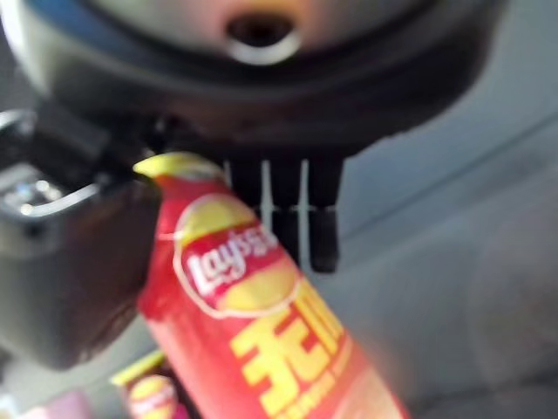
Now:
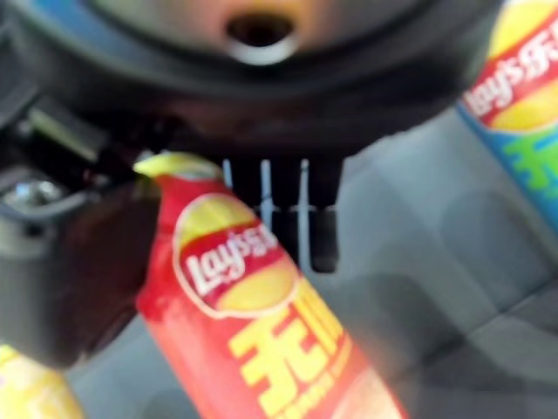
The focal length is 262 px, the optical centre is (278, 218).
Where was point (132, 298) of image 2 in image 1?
on the gripper
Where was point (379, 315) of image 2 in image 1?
[542, 328]
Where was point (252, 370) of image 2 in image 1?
moved
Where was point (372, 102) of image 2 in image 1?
on the gripper
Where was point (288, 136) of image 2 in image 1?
on the gripper
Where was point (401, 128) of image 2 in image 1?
on the gripper
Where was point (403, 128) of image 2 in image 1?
on the gripper
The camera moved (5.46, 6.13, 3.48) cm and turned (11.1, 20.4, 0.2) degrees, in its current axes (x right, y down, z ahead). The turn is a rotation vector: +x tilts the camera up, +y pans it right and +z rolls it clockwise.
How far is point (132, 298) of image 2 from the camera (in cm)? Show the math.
Same point in image 1: it moves with the camera, so can't triangulate
Depth: about 8.2 cm
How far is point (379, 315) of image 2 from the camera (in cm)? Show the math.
Same point in image 1: (542, 328)
Lens distortion: small
Without the rotation = (542, 328) rotated by (-11.1, -20.4, -0.2) degrees = (413, 357)
Disparity in y = 357 - 315 = 42 px
Pixels from centre = 357 - 218 = 139 px
Depth = (focal length * move down - pixels from centre * move ahead) / disparity = (262 * 6.13 - 139 * 3.48) / 42 = (1606.06 - 483.72) / 42 = 1122.34 / 42 = 26.7 cm
